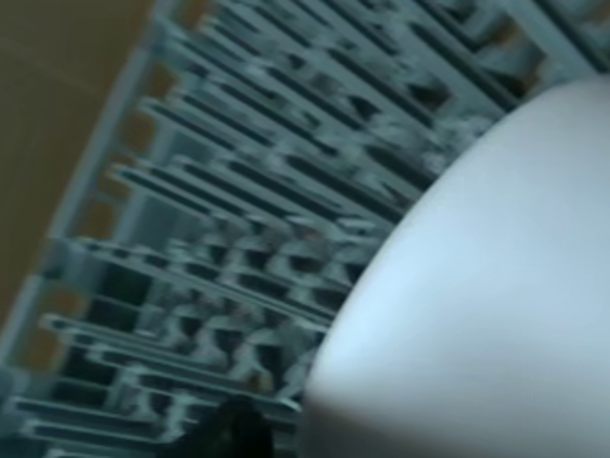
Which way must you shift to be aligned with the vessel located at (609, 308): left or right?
right
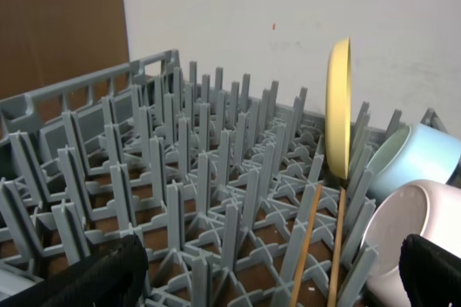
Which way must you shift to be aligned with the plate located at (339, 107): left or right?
right
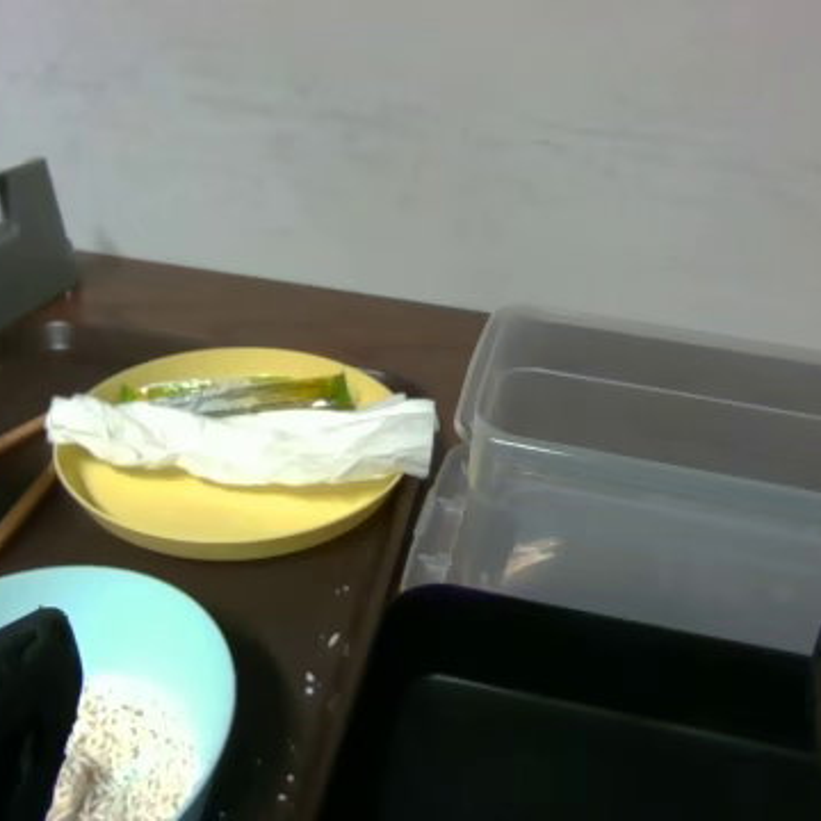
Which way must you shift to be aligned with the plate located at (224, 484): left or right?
left
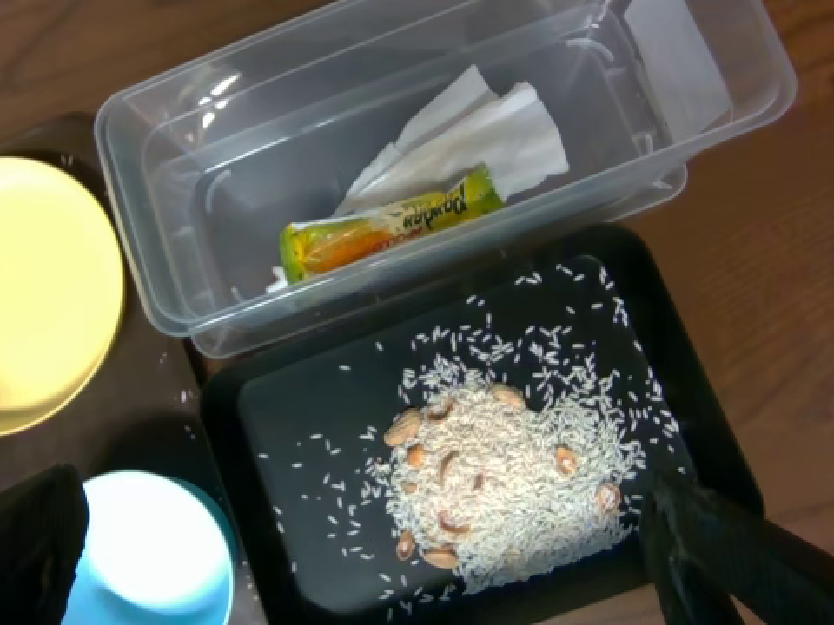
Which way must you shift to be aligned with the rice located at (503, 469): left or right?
right
